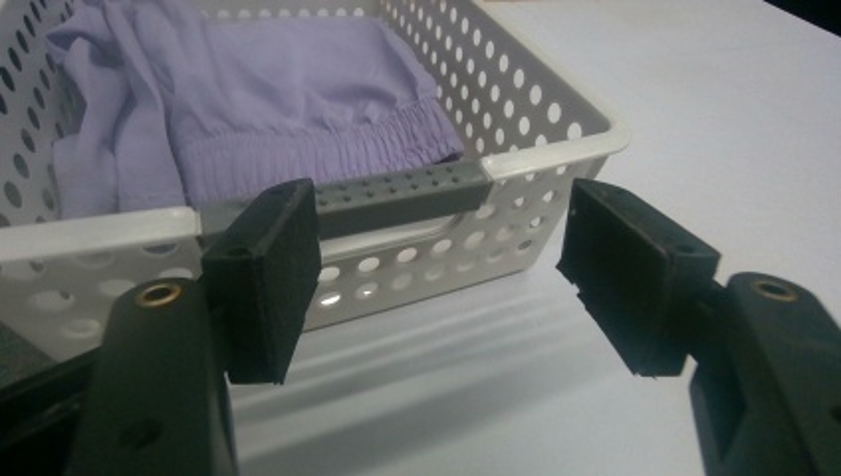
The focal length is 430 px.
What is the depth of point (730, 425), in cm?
6.3
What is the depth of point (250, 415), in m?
0.154
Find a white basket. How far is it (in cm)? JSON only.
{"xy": [542, 133], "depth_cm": 19.0}
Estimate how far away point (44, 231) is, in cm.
9.5
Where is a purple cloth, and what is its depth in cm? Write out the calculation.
Position in the image: (235, 108)
Endpoints: (87, 107), (428, 76)
Apparent size = √((428 − 87)² + (107 − 76)²) = 342 px
Actual size ≈ 15.9 cm
Depth = focal length × actual size ÷ apparent size = 430 × 15.9 ÷ 342 = 20.0 cm
